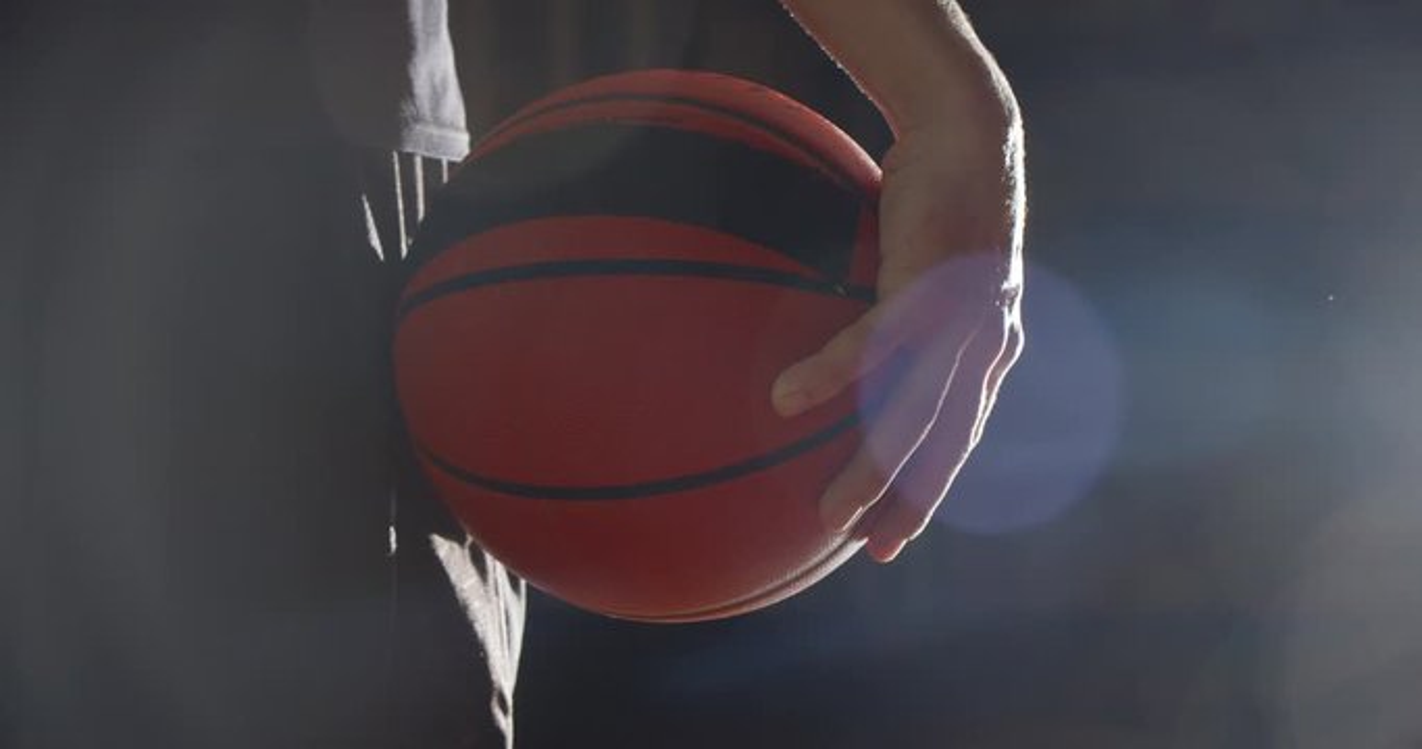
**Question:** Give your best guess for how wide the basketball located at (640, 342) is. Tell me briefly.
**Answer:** Probably around 24.0 cm.

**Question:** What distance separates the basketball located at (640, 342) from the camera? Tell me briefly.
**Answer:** Maybe 93.9 cm.

